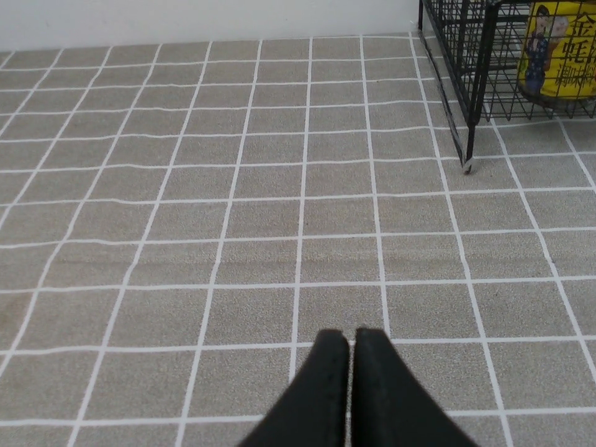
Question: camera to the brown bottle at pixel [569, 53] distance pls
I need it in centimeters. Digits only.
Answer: 37.1

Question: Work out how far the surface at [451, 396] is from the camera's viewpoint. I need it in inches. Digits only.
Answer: 10.0

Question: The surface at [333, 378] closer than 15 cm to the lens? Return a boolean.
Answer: true

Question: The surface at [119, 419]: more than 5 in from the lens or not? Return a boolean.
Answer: true

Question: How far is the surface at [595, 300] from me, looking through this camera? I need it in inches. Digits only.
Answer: 11.4

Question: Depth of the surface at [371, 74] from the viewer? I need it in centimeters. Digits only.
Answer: 51.1

